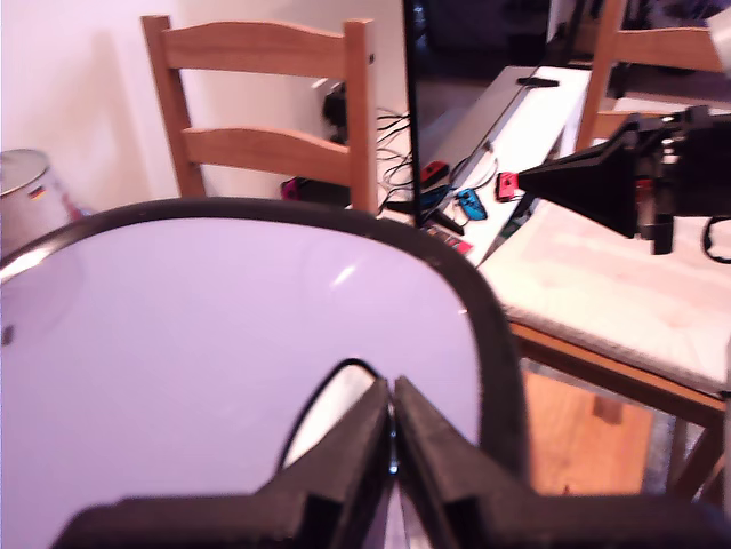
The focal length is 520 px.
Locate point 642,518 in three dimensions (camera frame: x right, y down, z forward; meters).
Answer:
(0.028, 0.025, 0.053)

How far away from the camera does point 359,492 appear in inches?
3.35

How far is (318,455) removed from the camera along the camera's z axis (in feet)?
0.299

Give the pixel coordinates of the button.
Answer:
[326,412]

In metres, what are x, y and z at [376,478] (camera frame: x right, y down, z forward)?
(0.001, 0.041, 0.102)

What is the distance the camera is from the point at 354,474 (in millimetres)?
85

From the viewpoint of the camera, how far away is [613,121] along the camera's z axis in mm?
964

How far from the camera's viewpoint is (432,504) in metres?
0.082

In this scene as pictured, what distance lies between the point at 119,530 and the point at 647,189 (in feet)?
1.023

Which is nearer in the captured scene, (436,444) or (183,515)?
(183,515)

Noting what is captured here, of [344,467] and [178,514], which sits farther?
[344,467]

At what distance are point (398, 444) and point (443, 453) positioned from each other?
0.028 meters

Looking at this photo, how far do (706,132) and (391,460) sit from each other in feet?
0.858

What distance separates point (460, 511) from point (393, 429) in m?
0.054

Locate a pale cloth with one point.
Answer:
[605, 299]

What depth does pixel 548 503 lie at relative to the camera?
5.5cm

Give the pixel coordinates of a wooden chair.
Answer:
[270,110]

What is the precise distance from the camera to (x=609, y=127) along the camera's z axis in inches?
38.16

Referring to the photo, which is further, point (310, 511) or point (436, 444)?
point (436, 444)

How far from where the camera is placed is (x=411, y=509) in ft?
0.341
